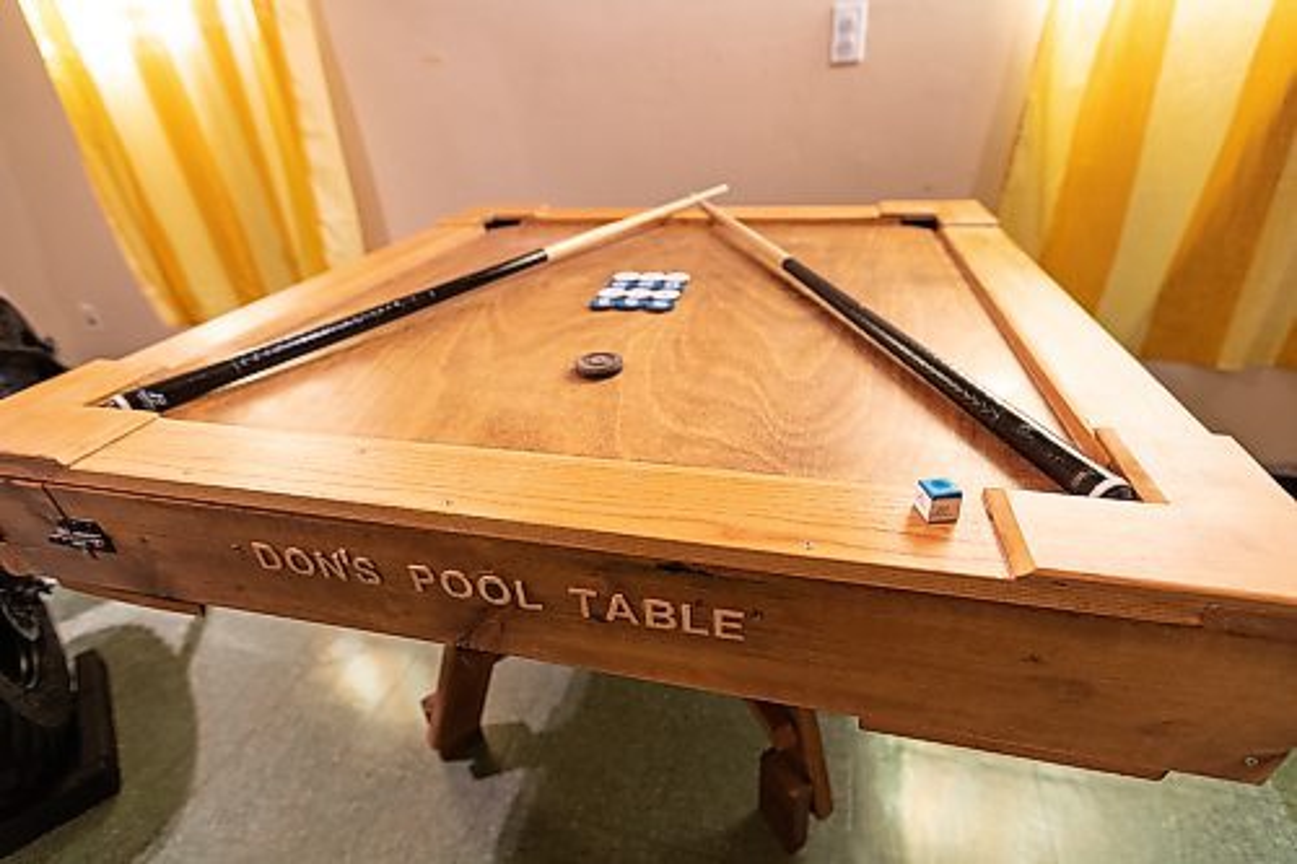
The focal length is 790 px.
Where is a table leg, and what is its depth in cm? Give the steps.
Location: (792, 771)
Opposite edges: (787, 707), (800, 847)
Size in the image = sqrt((800 - 787)^2 + (847 - 707)^2) = 141 px
Real size: about 17.2 cm
Distance = focal length * real size / size in the image = 790 * 17.2 / 141 = 96.4 cm
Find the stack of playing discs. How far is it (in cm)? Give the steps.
Location: (642, 291)
Opposite edges: (590, 302), (688, 284)
Size in the image = sqrt((688 - 590)^2 + (302 - 284)^2) = 100 px
Real size: about 11.9 cm
Distance = focal length * real size / size in the image = 790 * 11.9 / 100 = 94.0 cm
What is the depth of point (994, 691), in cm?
53.8
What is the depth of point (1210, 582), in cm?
48.0
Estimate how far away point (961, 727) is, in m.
0.562
